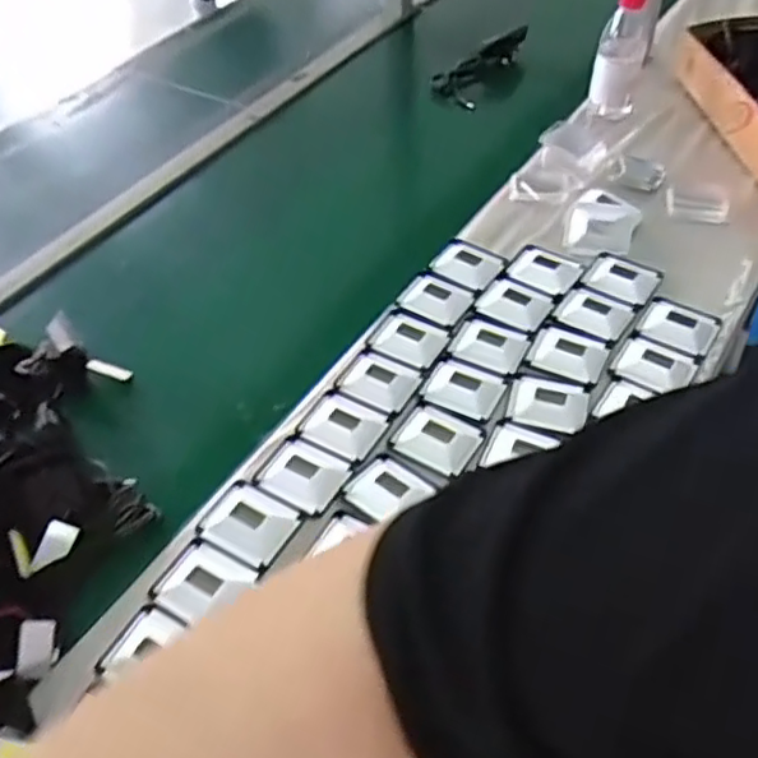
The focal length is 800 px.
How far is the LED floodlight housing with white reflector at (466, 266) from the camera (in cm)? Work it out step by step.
Endpoints: (439, 253), (494, 279)
True span ~ 7.4 cm
Span in the image = sqrt((494 - 439)**2 + (279 - 253)**2) = 61 px
Distance from the camera = focal length * true span / span in the image = 800 * 7.4 / 61 = 97.0 cm
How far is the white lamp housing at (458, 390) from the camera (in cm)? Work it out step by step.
Endpoints: (429, 377), (498, 403)
True span ~ 7.7 cm
Span in the image = sqrt((498 - 429)**2 + (403 - 377)**2) = 74 px
Distance from the camera = focal length * true span / span in the image = 800 * 7.7 / 74 = 83.2 cm
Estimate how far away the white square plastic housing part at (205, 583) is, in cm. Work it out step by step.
Endpoints: (229, 556), (176, 616)
True span ~ 6.9 cm
Span in the image = sqrt((229 - 176)**2 + (616 - 556)**2) = 80 px
Distance from the camera = focal length * true span / span in the image = 800 * 6.9 / 80 = 69.0 cm
